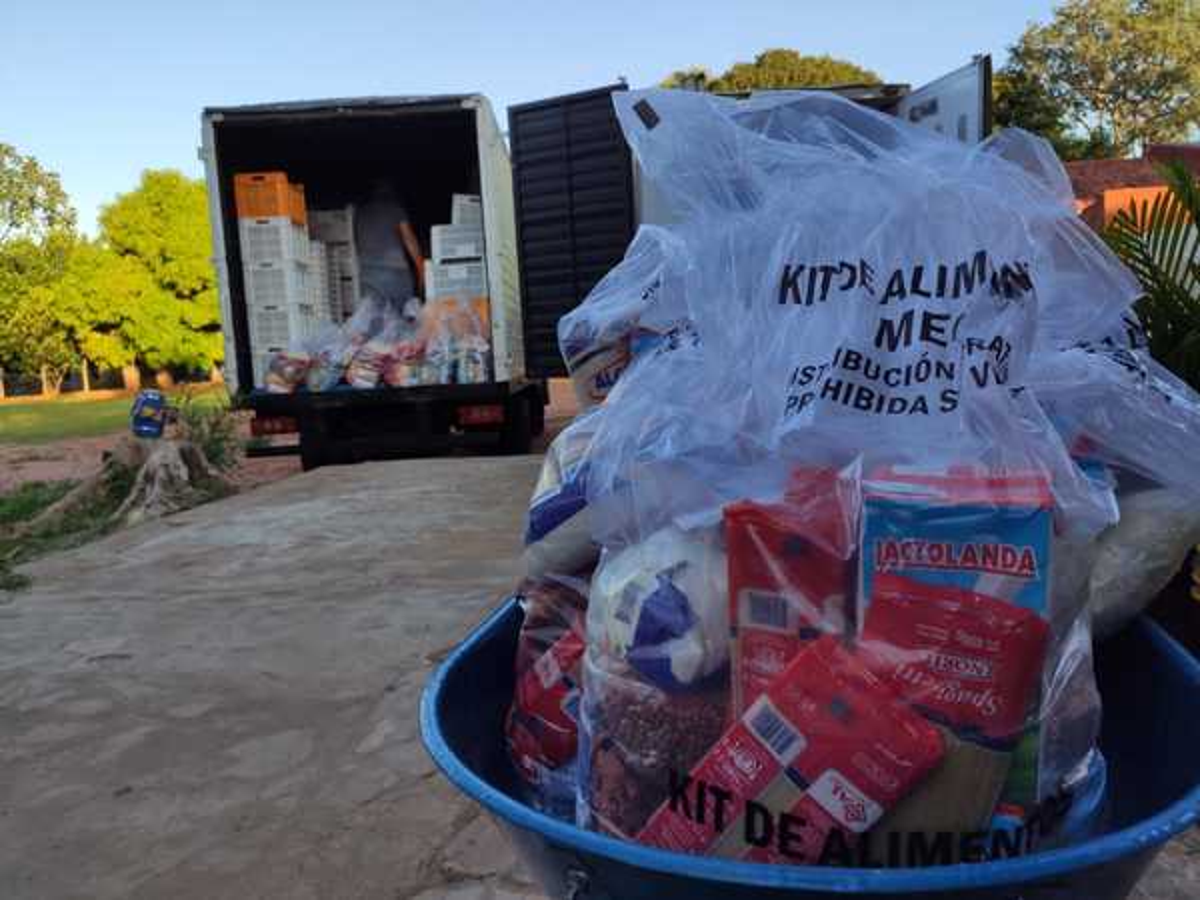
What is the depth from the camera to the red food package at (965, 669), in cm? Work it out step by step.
Opposite edges: (860, 630), (1038, 681)
Real span across the view ≈ 14.5 cm
Apparent span = sqrt((1038 - 860)^2 + (681 - 630)^2) = 185 px
Focal length ≈ 910 px
Distance = focal length * real span / apparent span = 910 * 14.5 / 185 = 71.3 cm
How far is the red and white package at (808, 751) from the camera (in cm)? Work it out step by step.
Opposite edges: (843, 643), (656, 847)
Real span across the view ≈ 21.6 cm
Apparent span = sqrt((843 - 656)^2 + (847 - 643)^2) = 277 px
Distance = focal length * real span / apparent span = 910 * 21.6 / 277 = 71.0 cm
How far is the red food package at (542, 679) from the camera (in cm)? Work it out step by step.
Opposite edges: (550, 577), (536, 781)
Real span across the view ≈ 24.5 cm
Apparent span = sqrt((550 - 536)^2 + (781 - 577)^2) = 204 px
Distance = focal length * real span / apparent span = 910 * 24.5 / 204 = 109.3 cm
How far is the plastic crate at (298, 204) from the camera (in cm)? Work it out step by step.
Opposite edges: (296, 183), (297, 226)
Real span across the view ≈ 35.6 cm
Apparent span = sqrt((297 - 296)^2 + (226 - 183)^2) = 43 px
Distance = focal length * real span / apparent span = 910 * 35.6 / 43 = 753.4 cm
